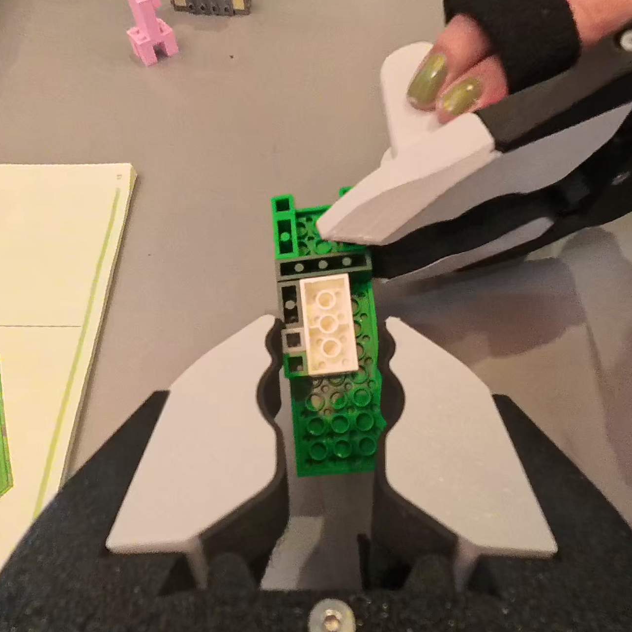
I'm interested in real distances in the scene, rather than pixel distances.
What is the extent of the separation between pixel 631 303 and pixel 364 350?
160 mm

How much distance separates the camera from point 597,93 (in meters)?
0.10

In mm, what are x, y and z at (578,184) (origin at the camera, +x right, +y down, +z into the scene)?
(99, -48, 150)

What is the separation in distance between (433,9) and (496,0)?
245 millimetres

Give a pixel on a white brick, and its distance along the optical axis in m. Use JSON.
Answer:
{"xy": [328, 324], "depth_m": 0.131}

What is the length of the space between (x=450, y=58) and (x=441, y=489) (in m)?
0.12

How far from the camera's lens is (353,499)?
0.15 metres

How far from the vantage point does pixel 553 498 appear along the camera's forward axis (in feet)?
0.22

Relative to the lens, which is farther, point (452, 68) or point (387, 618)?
point (452, 68)

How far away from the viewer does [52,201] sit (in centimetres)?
21.9

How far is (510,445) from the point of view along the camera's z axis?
0.254 ft

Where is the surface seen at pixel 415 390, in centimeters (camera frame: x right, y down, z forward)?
(2.4, 1.8, 9.3)

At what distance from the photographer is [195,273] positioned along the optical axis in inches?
8.00

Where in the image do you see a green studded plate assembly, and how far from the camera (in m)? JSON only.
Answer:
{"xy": [340, 429], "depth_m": 0.129}

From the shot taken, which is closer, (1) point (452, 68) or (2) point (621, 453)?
(1) point (452, 68)

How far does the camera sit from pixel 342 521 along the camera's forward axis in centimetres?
15.0

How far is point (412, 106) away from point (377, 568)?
0.532 feet

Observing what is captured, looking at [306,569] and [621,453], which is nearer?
[306,569]

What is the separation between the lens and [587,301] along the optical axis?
7.87 inches
